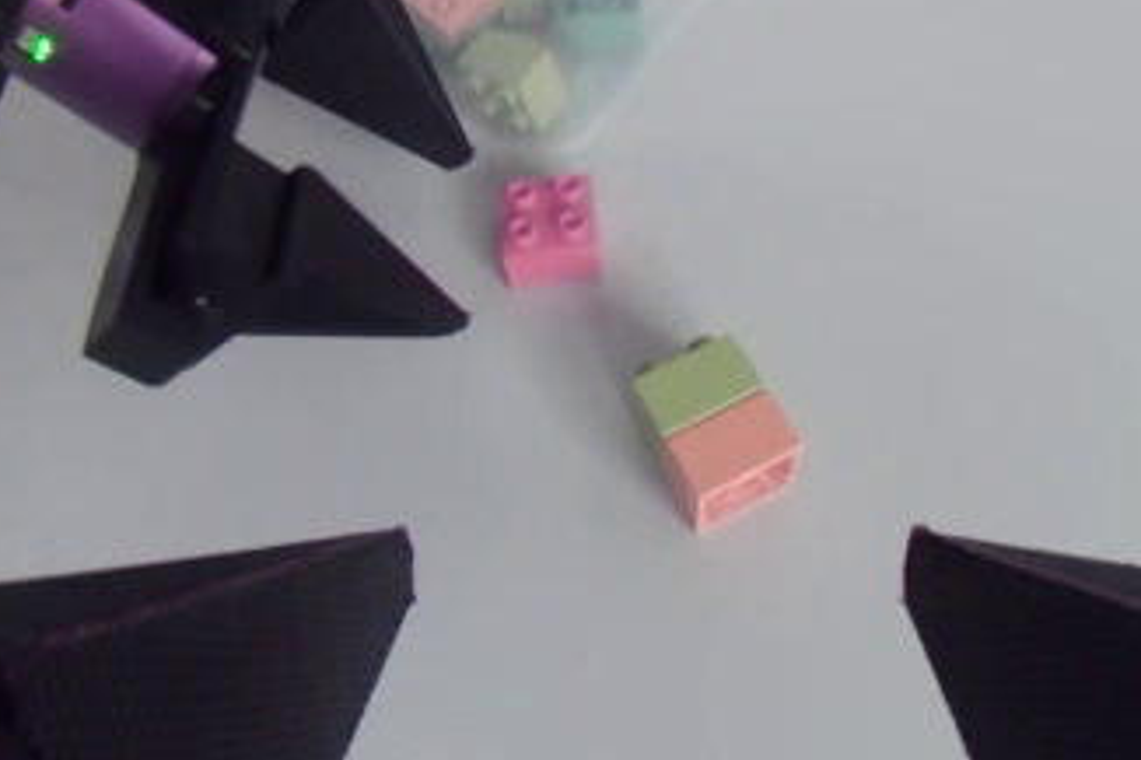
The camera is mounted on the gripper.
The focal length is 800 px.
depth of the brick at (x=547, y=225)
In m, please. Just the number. 0.254
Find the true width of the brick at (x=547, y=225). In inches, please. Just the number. 1.2
